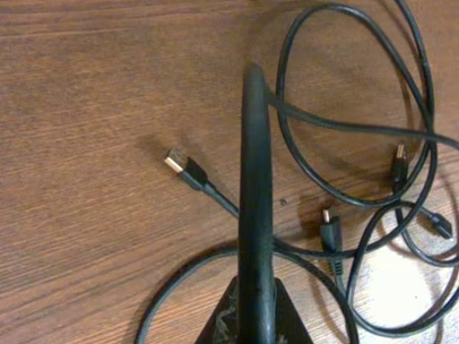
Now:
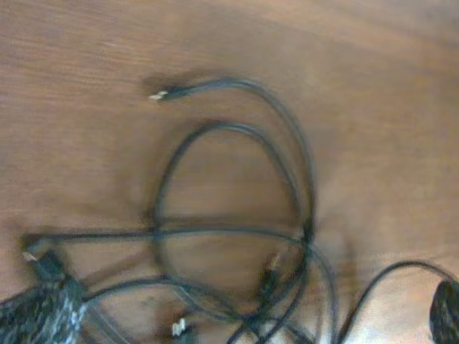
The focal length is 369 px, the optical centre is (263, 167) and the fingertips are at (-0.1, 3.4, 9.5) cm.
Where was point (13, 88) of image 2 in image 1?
[119, 11]
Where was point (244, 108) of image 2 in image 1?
out of view
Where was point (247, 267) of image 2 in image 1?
[373, 159]
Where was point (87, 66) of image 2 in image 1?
out of view
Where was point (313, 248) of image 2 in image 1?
[437, 131]
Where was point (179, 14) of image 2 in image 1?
out of view
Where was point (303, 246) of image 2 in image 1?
[426, 129]
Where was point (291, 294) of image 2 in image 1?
[421, 180]
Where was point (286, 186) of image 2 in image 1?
[397, 68]
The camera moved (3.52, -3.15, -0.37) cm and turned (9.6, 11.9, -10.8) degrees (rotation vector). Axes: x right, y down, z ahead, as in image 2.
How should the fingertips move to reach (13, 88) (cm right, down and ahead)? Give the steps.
In image 1: (119, 11)
Lens distortion: small
Without the rotation = (119, 11) rotated by (-9.6, -11.9, 10.8) degrees = (64, 36)
Disparity in y = 36 - 88 = -52 px
Pixels from centre = 36 - 167 = -131 px
Depth = (focal length * move down - pixels from centre * move ahead) / disparity = (369 * (-3.15) - (-131) * (-0.37)) / (-52) = (-1162.35 - 48.47) / (-52) = -1210.82 / (-52) = 23.3 cm
Right of the camera: about -16.0 cm
Down from the camera: about -5.0 cm
From the fingertips = (right, down, depth) - fingertips = (-16.0, -5.0, 23.3) - (-0.1, 3.4, 9.5) = (-15.9, -8.4, 13.8) cm
Would the fingertips close on that exact spot? no
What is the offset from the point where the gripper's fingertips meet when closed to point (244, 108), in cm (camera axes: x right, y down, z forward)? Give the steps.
In image 1: out of view, so can't triangulate
Depth: about 32.8 cm
Right of the camera = (x - centre x) * depth / focal length = (244 - 263) * 32.8 / 369 = -1.7 cm
Down from the camera = (y - centre y) * depth / focal length = (108 - 167) * 32.8 / 369 = -5.2 cm
From the fingertips = (right, down, depth) - fingertips = (-1.7, -5.2, 32.8) - (-0.1, 3.4, 9.5) = (-1.6, -8.6, 23.3) cm
Would the fingertips close on that exact spot? no
